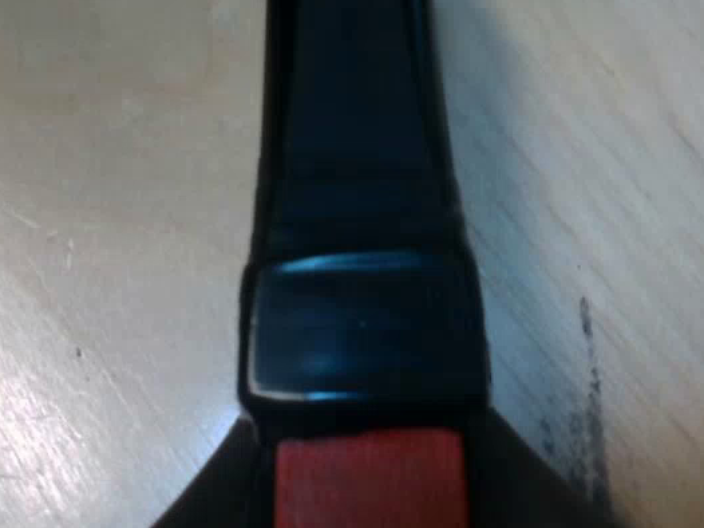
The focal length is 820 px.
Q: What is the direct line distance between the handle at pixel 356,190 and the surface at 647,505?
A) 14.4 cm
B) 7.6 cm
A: B
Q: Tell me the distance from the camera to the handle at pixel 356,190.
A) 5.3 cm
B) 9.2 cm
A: B
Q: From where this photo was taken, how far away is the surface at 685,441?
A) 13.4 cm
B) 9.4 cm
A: A
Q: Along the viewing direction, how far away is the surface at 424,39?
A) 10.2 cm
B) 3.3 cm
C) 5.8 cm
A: A
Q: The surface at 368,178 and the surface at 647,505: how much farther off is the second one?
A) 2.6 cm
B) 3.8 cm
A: B
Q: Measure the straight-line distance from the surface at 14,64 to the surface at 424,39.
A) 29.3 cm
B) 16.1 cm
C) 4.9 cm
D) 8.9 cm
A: D
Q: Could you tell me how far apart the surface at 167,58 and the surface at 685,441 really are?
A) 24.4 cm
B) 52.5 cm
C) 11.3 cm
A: C
